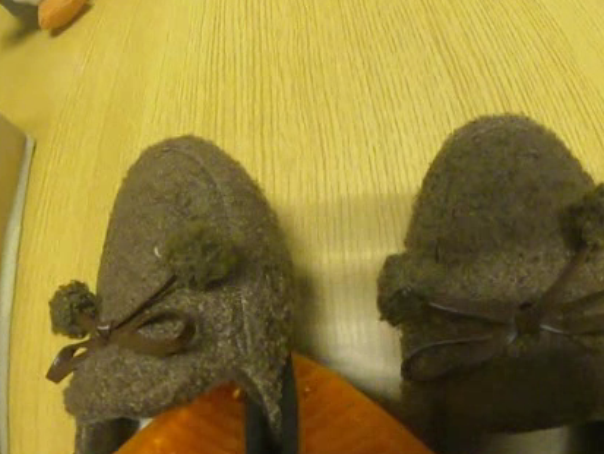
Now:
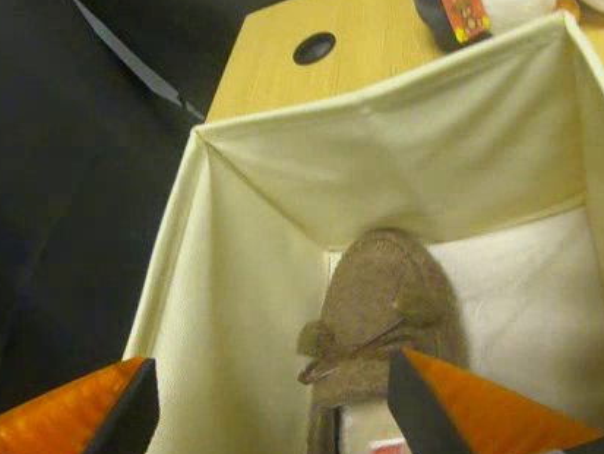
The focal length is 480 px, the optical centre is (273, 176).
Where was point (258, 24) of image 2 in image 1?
out of view
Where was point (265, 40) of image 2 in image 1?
out of view
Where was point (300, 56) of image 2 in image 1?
out of view
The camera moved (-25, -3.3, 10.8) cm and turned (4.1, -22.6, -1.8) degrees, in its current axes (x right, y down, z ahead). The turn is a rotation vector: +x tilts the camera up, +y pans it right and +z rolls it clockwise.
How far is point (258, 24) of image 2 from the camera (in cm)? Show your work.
Match in image 1: out of view, so can't triangulate
Depth: about 72.3 cm
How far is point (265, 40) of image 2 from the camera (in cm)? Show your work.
Match in image 1: out of view, so can't triangulate
Depth: about 68.5 cm
